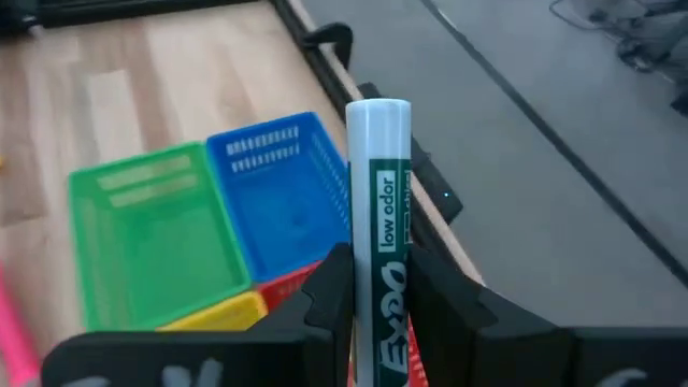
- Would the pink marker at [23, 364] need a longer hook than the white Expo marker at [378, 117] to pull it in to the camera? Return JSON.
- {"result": "yes"}
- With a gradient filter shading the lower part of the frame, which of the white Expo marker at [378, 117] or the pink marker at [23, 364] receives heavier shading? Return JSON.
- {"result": "the pink marker"}
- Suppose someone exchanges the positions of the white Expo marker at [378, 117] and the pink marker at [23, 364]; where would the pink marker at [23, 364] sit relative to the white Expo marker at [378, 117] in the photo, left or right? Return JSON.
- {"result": "right"}
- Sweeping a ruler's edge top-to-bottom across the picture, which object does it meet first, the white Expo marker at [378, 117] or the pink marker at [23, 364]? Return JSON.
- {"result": "the white Expo marker"}
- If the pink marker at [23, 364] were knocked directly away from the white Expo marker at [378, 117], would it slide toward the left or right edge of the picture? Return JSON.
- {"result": "left"}
